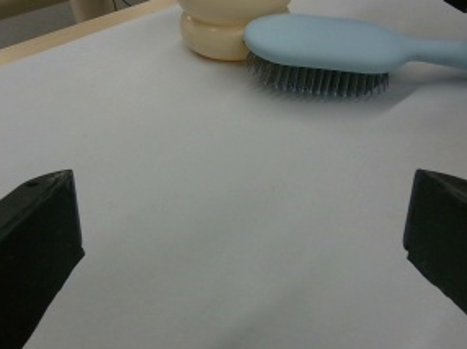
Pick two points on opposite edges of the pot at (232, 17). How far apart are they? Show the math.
True size ≈ 8.6 cm
Edges: (183, 12), (286, 12)
Size in pixels = 286 − 183 = 103 px
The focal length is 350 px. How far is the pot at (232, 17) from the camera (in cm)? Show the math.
Depth = focal length × true size / size in pixels = 350 × 8.6 / 103 = 29.2 cm
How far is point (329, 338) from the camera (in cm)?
14.3
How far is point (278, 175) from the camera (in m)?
0.212
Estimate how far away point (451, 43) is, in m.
0.252
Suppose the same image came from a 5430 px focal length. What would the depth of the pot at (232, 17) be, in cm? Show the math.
Depth = focal length × true size / size in pixels = 5430 × 8.6 / 103 = 453.4 cm
